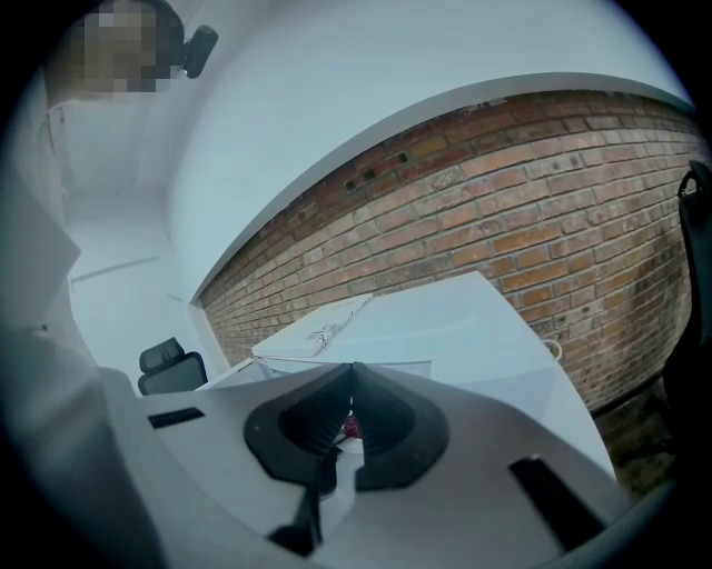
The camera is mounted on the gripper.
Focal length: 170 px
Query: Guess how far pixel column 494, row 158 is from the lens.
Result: In camera coordinates, pixel column 494, row 158 has a depth of 335 millimetres.
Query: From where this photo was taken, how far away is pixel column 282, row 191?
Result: The depth of pixel column 282, row 191 is 513 millimetres.
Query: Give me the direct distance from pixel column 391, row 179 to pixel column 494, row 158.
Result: The vector from pixel column 391, row 179 to pixel column 494, row 158 has a length of 322 millimetres.
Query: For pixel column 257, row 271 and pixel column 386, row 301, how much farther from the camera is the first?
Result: The depth of pixel column 257, row 271 exceeds that of pixel column 386, row 301 by 545 millimetres.
